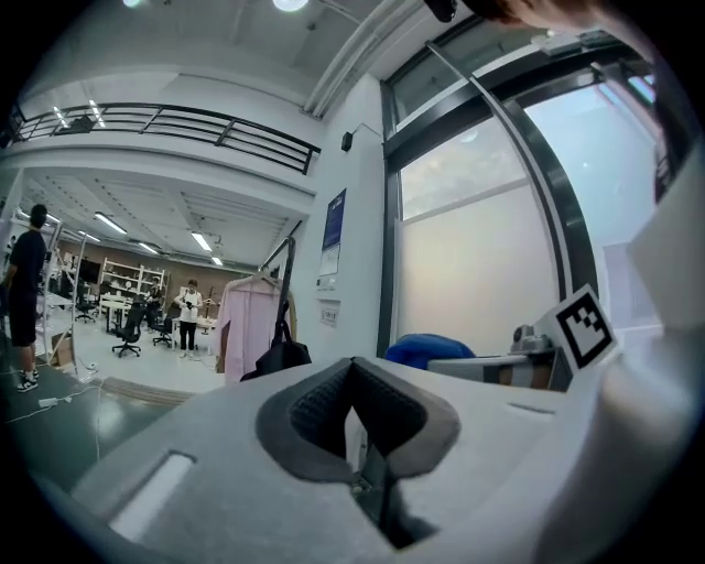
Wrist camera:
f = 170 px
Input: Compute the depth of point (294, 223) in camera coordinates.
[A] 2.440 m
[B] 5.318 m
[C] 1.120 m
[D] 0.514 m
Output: A
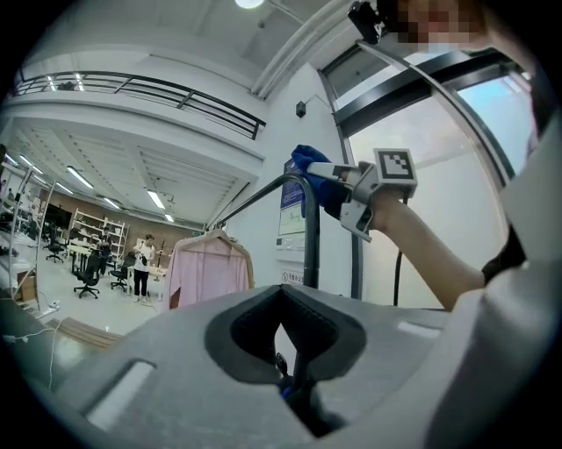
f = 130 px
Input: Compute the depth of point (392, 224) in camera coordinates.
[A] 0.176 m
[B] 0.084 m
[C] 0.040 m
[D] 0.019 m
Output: A
